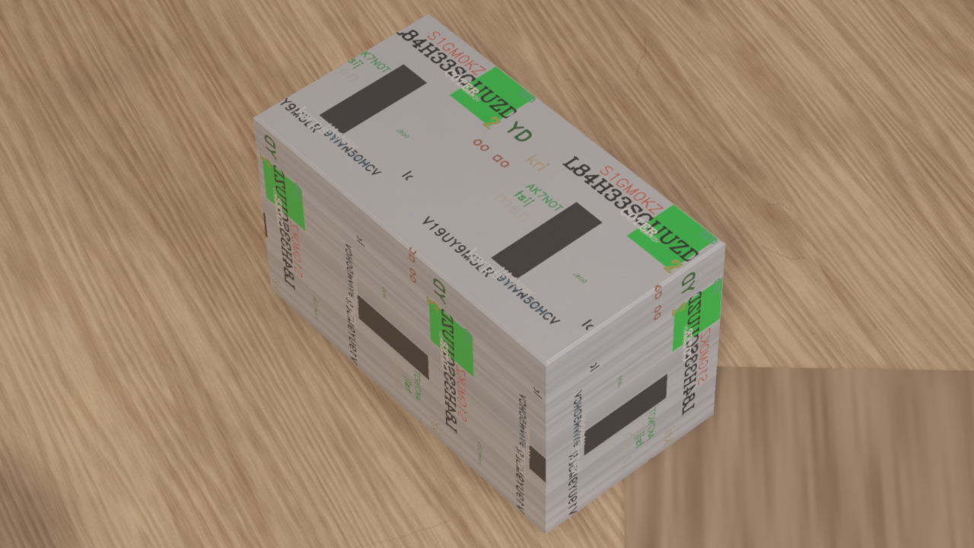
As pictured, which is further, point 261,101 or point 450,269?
point 261,101

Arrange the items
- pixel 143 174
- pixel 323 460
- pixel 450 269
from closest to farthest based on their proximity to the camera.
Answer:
pixel 450 269 → pixel 323 460 → pixel 143 174

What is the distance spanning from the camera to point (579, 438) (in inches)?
30.60

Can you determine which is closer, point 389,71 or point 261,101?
point 389,71

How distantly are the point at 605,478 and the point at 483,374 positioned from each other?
0.054 metres

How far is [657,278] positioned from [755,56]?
18.9 cm

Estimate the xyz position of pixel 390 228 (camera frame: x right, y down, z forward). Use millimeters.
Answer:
(-27, -13, 775)

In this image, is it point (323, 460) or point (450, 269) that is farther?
point (323, 460)

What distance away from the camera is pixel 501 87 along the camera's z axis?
2.666 ft

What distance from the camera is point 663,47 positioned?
0.934m

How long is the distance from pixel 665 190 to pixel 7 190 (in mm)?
209

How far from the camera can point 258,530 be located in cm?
80.0

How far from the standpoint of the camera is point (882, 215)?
0.881m

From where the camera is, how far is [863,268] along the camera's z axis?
0.865 metres

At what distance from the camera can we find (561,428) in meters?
0.767

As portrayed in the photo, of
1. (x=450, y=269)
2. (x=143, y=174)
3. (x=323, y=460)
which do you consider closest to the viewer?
(x=450, y=269)

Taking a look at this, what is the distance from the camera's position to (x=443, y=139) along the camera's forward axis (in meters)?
0.799

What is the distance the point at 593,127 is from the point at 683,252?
0.148 meters

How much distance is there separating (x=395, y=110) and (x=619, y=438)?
0.373 feet

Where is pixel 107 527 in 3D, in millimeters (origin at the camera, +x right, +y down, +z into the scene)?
(-108, 72, 802)

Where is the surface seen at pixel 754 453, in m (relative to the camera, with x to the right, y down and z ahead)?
(0.078, 0.052, 0.816)

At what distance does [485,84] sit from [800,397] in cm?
13.2

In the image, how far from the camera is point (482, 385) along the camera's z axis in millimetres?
778
